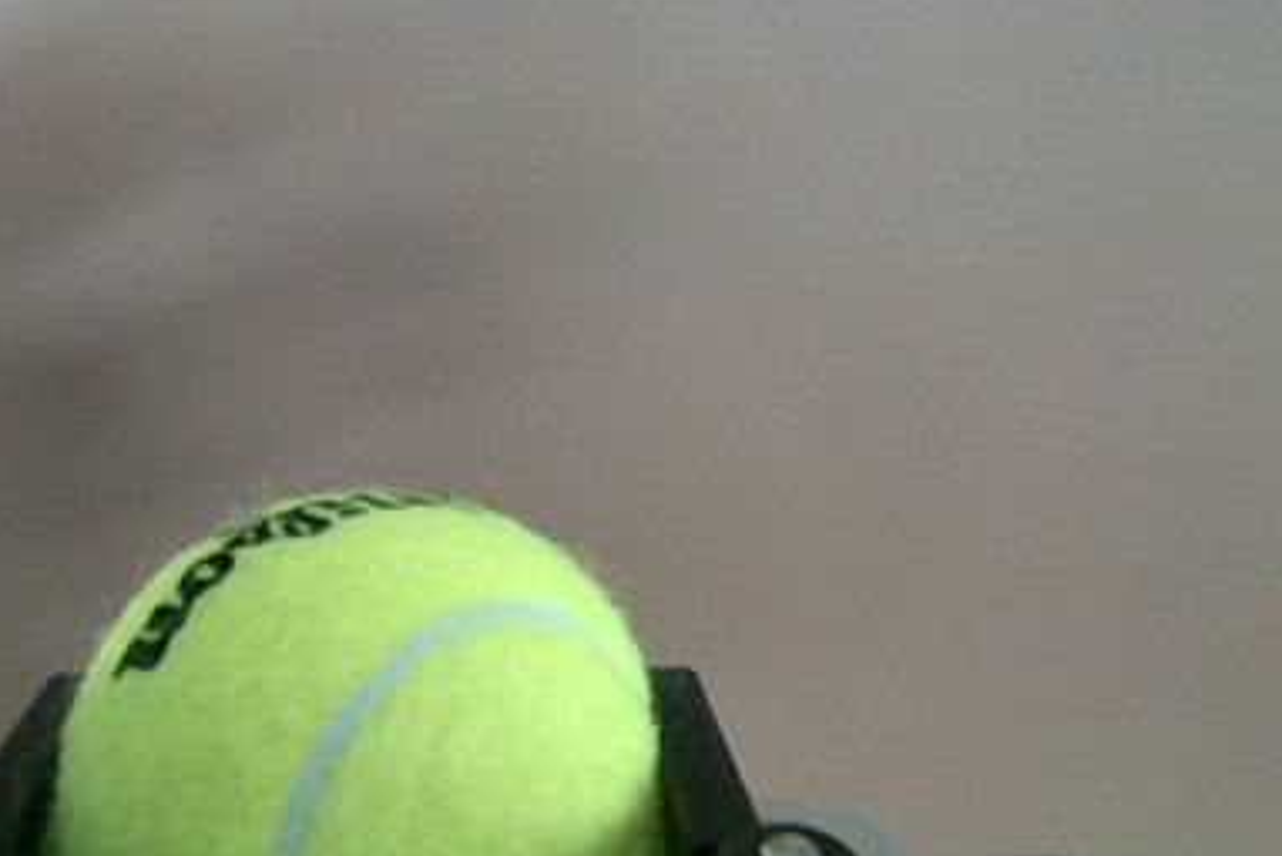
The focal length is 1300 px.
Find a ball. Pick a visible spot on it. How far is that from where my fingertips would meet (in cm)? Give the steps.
Where the fingertips would meet: at (372, 720), depth ≈ 16.4 cm
Ball: at (357, 770), depth ≈ 12.0 cm
Forward = object depth − fingertip depth = 12.0 − 16.4 = -4.4 cm
Right of the fingertips ≈ 0.1 cm
Down from the fingertips ≈ -1.1 cm
Total distance = √(forward² + right² + down²) = √((-4.4)² + 0.1² + (-1.1)²) = 4.5 cm
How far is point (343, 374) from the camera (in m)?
0.51
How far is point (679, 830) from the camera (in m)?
0.13
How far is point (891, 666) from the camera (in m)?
0.53
